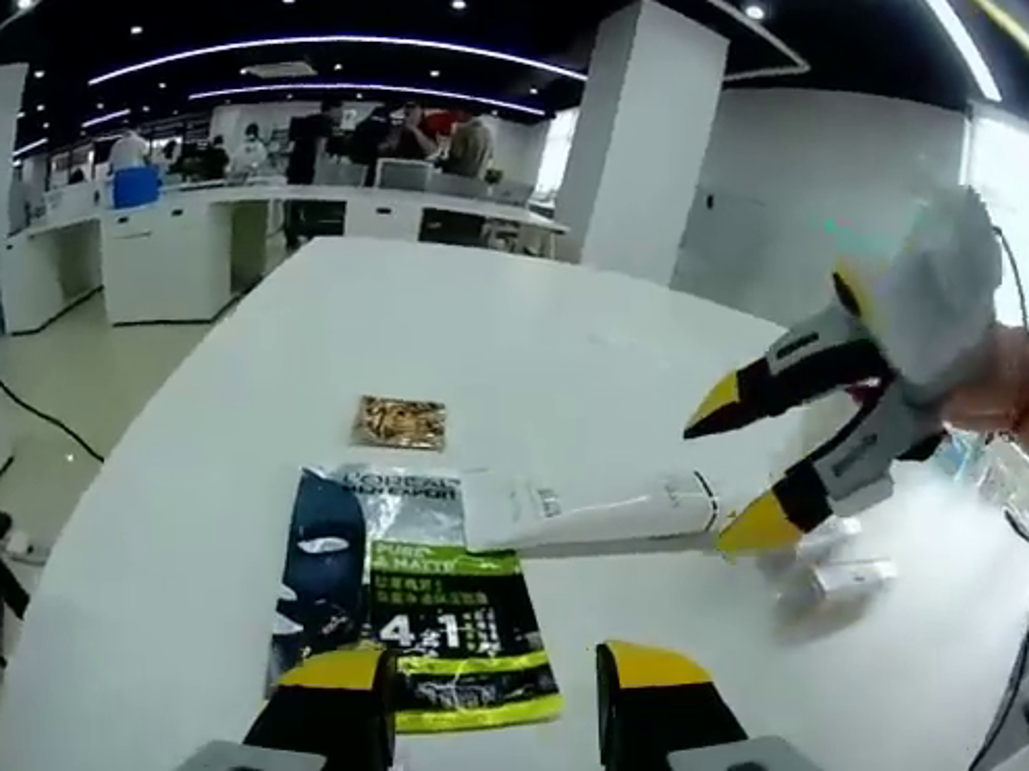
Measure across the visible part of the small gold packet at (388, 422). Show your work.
True span ≈ 6.5 cm
Edges: (355, 419), (446, 428)
Span in the image = sqrt((446 - 355)^2 + (428 - 419)^2) = 91 px
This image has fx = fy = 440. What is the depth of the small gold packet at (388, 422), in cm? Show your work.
Depth = focal length * true span / span in the image = 440 * 6.5 / 91 = 31.4 cm
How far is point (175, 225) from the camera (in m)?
1.647
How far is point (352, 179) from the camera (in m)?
2.571
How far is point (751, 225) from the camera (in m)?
2.359
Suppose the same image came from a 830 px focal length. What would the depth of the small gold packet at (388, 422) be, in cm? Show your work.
Depth = focal length * true span / span in the image = 830 * 6.5 / 91 = 59.3 cm
